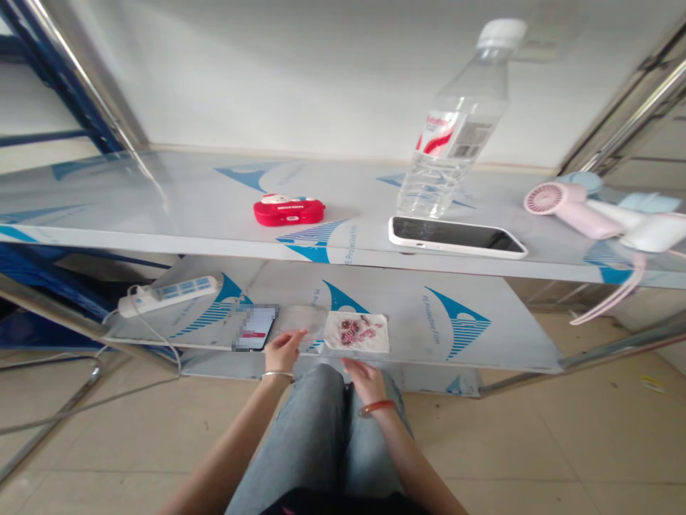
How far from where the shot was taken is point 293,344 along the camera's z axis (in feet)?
1.365

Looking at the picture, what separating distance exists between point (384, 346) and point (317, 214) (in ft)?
1.634

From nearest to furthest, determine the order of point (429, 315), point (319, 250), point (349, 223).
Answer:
point (319, 250) < point (349, 223) < point (429, 315)

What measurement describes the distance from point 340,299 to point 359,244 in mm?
498

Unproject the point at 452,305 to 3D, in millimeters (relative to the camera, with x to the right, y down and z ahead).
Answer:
(341, 198, 709)

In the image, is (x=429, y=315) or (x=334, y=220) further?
(x=429, y=315)

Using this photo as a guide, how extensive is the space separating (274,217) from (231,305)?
531 millimetres

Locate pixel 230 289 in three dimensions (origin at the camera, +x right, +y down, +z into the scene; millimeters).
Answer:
(-357, 135, 723)

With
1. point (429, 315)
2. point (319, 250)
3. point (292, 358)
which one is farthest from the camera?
point (429, 315)

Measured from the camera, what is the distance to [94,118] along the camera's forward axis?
55.4 cm

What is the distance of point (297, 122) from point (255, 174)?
278 mm

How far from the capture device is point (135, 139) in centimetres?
59.8

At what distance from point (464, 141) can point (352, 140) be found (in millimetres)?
457

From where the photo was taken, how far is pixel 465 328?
63.5 centimetres

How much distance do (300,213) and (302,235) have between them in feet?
0.123

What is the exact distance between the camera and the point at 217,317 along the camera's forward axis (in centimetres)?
63.4

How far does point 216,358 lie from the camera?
83.8 cm

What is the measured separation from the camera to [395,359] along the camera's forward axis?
56.7 centimetres

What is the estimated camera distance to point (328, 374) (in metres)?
0.531

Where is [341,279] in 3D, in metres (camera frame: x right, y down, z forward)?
(-0.007, 0.103, 0.795)

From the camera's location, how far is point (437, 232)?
0.340 meters

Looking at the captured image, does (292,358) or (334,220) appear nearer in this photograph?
(334,220)

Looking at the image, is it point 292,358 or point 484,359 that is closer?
point 292,358
